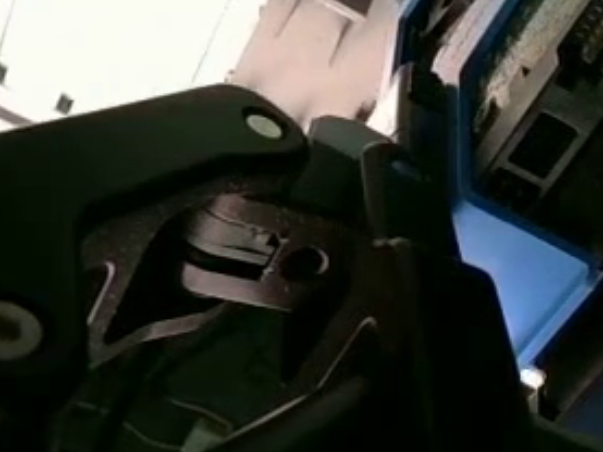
1. I wonder if the surface at [451, 144] is further away from the camera than the surface at [179, 127]. Yes or no?
Yes.
2. closer to camera: the surface at [72, 331] or the surface at [353, 74]?
The surface at [72, 331].
3. Please tell me the depth of the surface at [577, 31] as seen from the camera. I need it in cm.
Roughly 12 cm.
4. From the viewpoint of this shot, is the surface at [508, 151] under 8 cm away? Yes or no?
No.
5. Report the depth value at the surface at [486, 303]. I need it in cm.
Roughly 9 cm.
